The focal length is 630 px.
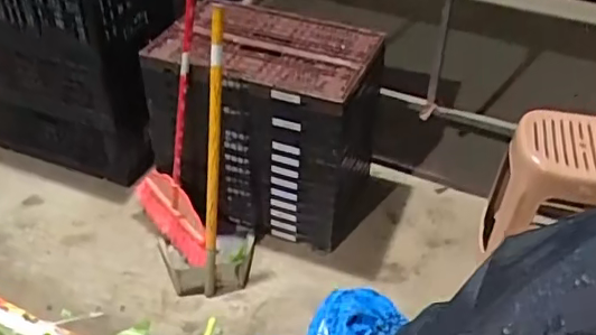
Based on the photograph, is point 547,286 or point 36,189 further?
point 36,189

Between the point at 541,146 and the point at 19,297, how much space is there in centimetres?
154.7

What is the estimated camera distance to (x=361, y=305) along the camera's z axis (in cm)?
40.5

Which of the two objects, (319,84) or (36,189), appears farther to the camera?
(36,189)

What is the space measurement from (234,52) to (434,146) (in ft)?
3.286

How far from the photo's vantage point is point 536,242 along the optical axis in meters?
0.301

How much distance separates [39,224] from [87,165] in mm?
270

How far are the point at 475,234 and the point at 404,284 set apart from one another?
439 millimetres

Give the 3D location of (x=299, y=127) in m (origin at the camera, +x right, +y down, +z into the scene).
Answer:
(0.005, -0.109, 1.700)

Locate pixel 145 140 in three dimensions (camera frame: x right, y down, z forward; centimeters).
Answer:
(-49.0, -8.6, 202.6)

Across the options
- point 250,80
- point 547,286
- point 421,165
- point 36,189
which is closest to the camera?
point 547,286

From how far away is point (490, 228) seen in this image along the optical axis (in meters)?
2.019

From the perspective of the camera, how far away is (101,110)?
192.6 cm

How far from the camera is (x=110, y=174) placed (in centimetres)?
226.1

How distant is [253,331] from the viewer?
1729mm

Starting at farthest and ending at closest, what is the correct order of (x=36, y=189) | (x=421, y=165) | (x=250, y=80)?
1. (x=421, y=165)
2. (x=36, y=189)
3. (x=250, y=80)

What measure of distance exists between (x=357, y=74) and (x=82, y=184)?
3.527 ft

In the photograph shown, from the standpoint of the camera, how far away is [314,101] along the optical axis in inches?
65.03

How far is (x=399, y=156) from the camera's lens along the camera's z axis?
2.355 meters

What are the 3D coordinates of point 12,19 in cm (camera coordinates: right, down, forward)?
(-81.4, -42.3, 180.7)

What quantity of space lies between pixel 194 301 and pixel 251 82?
675 mm

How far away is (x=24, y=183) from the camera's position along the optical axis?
7.273 feet

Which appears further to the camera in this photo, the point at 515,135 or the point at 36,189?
the point at 36,189
